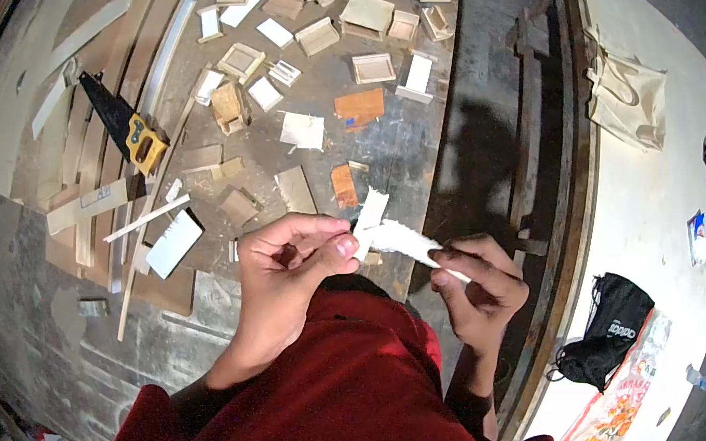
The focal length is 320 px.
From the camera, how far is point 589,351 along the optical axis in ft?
2.167

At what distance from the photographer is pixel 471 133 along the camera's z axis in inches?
53.23

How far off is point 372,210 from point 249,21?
69.2 cm

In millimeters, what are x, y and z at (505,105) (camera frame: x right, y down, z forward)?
(729, -551, 1342)

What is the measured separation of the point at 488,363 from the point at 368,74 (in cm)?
59.8

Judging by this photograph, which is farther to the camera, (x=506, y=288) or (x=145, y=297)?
(x=145, y=297)

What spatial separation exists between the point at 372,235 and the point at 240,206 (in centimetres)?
45.4

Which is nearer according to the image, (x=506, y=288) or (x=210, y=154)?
(x=506, y=288)

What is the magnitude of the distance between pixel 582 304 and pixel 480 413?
565mm

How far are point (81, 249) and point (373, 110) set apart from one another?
78.3 cm

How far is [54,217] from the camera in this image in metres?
0.559

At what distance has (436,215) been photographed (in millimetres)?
1411

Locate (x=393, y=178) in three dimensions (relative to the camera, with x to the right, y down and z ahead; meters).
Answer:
(0.084, -0.088, 0.663)

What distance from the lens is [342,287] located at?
65.7 cm

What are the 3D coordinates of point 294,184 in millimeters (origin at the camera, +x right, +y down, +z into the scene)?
(-122, -76, 661)

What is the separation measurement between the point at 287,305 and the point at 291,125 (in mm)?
519

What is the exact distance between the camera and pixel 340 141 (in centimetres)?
66.8

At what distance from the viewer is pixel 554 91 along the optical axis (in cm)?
139.2

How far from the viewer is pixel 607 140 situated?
2.160ft

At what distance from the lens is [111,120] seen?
1.932 feet
